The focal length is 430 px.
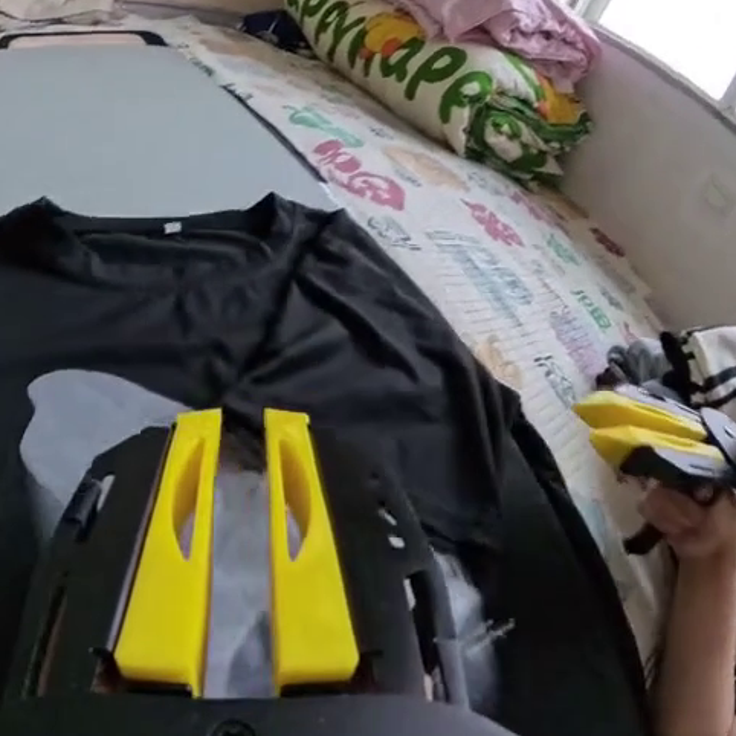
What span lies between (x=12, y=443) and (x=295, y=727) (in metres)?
0.28

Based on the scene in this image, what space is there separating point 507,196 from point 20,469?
1347 mm

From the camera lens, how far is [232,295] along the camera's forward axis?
0.38 m

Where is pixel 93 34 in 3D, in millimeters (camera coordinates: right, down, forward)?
(-774, -1121, 954)

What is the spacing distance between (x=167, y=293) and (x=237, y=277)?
0.08 metres

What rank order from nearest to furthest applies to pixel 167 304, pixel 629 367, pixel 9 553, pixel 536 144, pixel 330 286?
pixel 9 553 < pixel 167 304 < pixel 330 286 < pixel 629 367 < pixel 536 144

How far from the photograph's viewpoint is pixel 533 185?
1546 millimetres

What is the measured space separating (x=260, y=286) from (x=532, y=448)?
0.33 m

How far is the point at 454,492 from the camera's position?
358mm

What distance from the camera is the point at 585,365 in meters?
0.69

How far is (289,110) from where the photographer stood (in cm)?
90.4

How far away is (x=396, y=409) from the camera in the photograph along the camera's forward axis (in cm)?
38.2

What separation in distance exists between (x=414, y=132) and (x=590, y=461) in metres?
1.15

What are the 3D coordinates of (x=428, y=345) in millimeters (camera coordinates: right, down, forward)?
(63, -23, 454)

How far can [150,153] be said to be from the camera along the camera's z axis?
50.7 centimetres

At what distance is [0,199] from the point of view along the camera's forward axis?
337 millimetres

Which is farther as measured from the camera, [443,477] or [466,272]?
[466,272]

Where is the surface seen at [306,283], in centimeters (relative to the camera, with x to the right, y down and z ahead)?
(-6.0, -8.6, 42.8)

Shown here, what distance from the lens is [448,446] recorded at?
38.6 centimetres

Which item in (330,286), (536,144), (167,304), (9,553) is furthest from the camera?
(536,144)

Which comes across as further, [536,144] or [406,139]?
[536,144]

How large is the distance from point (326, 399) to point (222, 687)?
22.8cm

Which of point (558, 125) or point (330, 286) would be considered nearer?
point (330, 286)
